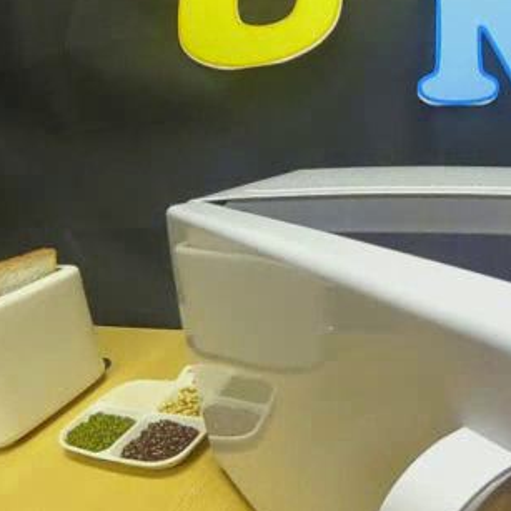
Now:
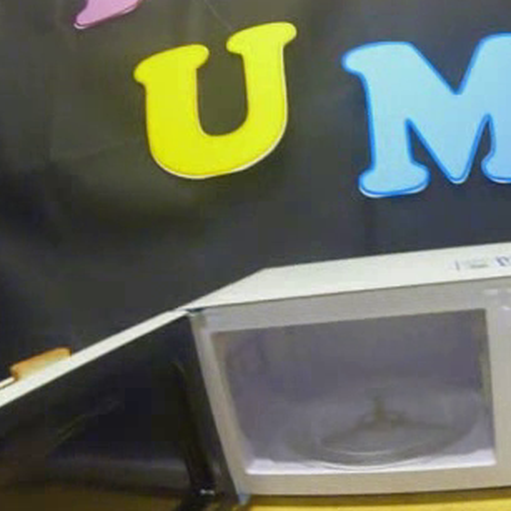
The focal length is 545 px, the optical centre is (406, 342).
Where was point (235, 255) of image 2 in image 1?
[261, 155]
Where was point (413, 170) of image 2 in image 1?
[481, 81]
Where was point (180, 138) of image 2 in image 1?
[214, 27]
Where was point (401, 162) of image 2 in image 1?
[469, 70]
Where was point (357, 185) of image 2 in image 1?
[414, 90]
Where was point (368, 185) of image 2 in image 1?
[428, 91]
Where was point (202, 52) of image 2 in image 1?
out of view
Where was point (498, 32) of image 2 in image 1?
out of view
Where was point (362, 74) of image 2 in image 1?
out of view
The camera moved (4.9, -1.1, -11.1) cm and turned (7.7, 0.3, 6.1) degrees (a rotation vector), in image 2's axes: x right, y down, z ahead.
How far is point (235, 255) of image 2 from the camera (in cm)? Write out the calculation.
Match in image 1: (261, 155)
Lens distortion: too large to triangulate
Depth by eye ≈ 88.4 cm
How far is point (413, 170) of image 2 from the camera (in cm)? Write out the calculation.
Match in image 1: (481, 81)
Lens distortion: too large to triangulate
Depth by eye ≈ 83.3 cm
